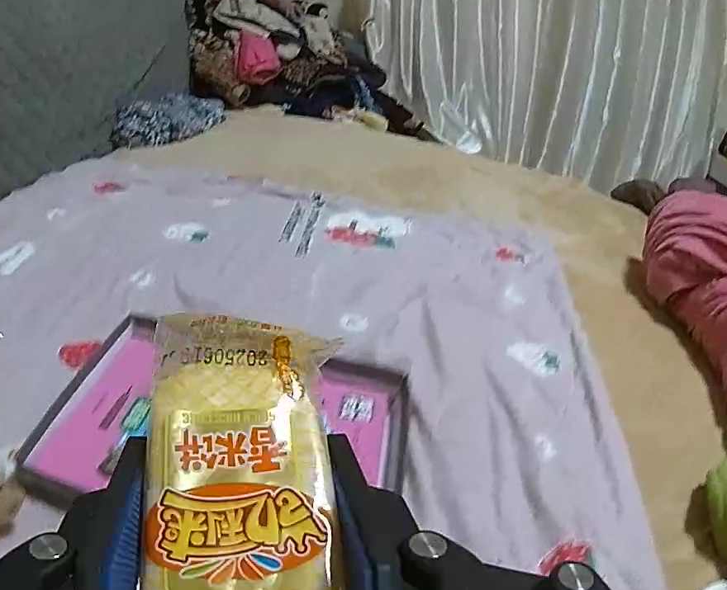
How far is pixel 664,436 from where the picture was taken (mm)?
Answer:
~545 millimetres
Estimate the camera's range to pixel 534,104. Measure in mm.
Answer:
~2415 millimetres
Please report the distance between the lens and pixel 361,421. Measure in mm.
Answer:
~477 millimetres
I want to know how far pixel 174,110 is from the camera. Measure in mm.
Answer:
~1279 millimetres
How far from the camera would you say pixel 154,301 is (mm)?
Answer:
~566 millimetres
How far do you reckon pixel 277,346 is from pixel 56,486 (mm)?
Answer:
~314 millimetres
